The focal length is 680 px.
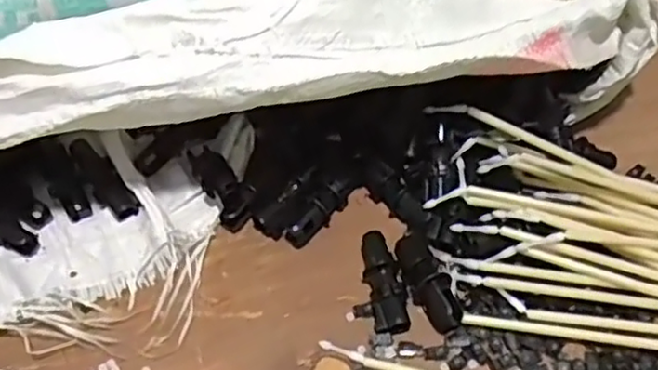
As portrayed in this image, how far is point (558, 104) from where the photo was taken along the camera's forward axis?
0.470 metres

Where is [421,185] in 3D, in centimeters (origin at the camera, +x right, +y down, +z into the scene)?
(6.4, 0.0, 46.8)

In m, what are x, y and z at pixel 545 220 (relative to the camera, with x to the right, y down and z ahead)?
(0.139, 0.023, 0.438)

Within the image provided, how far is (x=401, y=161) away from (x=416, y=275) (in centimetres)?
8.6

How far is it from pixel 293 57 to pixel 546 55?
0.488 ft

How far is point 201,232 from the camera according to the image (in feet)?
1.551

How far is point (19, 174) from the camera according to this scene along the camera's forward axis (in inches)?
19.10

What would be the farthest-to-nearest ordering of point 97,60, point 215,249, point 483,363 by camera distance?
point 215,249 → point 483,363 → point 97,60

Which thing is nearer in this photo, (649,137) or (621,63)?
(621,63)

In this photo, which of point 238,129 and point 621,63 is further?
point 238,129

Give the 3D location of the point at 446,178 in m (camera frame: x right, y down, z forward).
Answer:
(0.079, -0.004, 0.455)

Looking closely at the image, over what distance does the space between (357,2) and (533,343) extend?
233mm

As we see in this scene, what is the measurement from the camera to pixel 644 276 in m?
0.425

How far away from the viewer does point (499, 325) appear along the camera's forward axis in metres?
0.423

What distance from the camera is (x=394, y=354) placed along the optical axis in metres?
0.423

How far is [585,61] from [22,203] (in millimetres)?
387

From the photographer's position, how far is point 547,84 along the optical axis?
0.465 m

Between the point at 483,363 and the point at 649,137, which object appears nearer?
the point at 483,363

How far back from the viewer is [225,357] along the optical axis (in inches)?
16.92

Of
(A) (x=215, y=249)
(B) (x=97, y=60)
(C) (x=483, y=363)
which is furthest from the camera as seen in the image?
(A) (x=215, y=249)

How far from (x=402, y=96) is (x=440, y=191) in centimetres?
7.0

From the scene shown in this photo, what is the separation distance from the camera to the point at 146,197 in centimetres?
47.3

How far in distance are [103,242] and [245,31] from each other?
191mm
